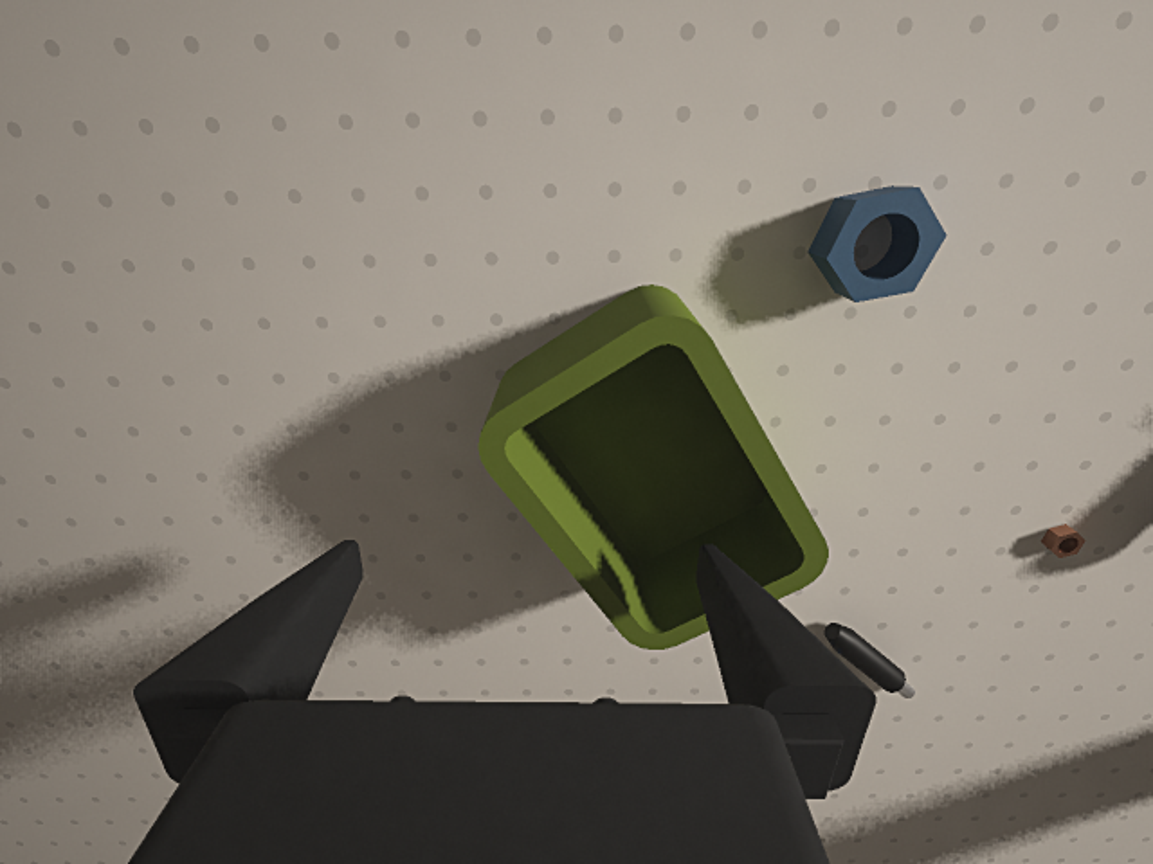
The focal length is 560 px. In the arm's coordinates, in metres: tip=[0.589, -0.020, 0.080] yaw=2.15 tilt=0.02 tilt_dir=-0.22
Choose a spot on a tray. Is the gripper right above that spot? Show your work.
Tray: pixel (645, 467)
Going straight down, the gripper lands at: (539, 488)
Offset right in the picture: about 0.035 m
Offset up in the picture: about 0.011 m
Picture right, in the arm's axes = (cos(yaw), sin(yaw)) = (cos(2.15), sin(2.15)) = (-0.547, 0.837)
Picture up, in the arm's axes = (-sin(yaw), cos(yaw)) = (-0.837, -0.547)
Move = offset right * picture right + offset up * picture up = 0.035 * (-0.547, 0.837) + 0.011 * (-0.837, -0.547) = (-0.028, 0.023) m
Goal = tip + move = (0.589, -0.020) + (-0.028, 0.023) = (0.561, 0.003) m
Distance to move = sqrt((-0.028)^2 + 0.023^2) = 0.036 m
Lined up (within 0.02 m)? 0.036 >= 0.02, so no
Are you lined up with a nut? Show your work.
Nut: pixel (903, 249)
Going straight down, the gripper lands at: (539, 488)
Offset right in the picture: about 0.098 m
Offset up in the picture: about 0.080 m
Picture right, in the arm's axes = (cos(yaw), sin(yaw)) = (cos(2.15), sin(2.15)) = (-0.547, 0.837)
Picture up, in the arm's axes = (-sin(yaw), cos(yaw)) = (-0.837, -0.547)
Move = offset right * picture right + offset up * picture up = 0.098 * (-0.547, 0.837) + 0.080 * (-0.837, -0.547) = (-0.121, 0.038) m
Goal = tip + move = (0.589, -0.020) + (-0.121, 0.038) = (0.468, 0.018) m
Distance to move = sqrt((-0.121)^2 + 0.038^2) = 0.127 m
Lined up (within 0.02 m)? 0.127 >= 0.02, so no
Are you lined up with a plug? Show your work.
Plug: pixel (867, 659)
Going straight down, the gripper lands at: (539, 488)
Offset right in the picture: about 0.122 m
Offset up in the picture: about -0.064 m
Picture right, in the arm's axes = (cos(yaw), sin(yaw)) = (cos(2.15), sin(2.15)) = (-0.547, 0.837)
Picture up, in the arm's axes = (-sin(yaw), cos(yaw)) = (-0.837, -0.547)
Move = offset right * picture right + offset up * picture up = 0.122 * (-0.547, 0.837) + (-0.064) * (-0.837, -0.547) = (-0.013, 0.137) m
Goal = tip + move = (0.589, -0.020) + (-0.013, 0.137) = (0.576, 0.117) m
Distance to move = sqrt((-0.013)^2 + 0.137^2) = 0.138 m
Lined up (within 0.02 m)? 0.138 >= 0.02, so no
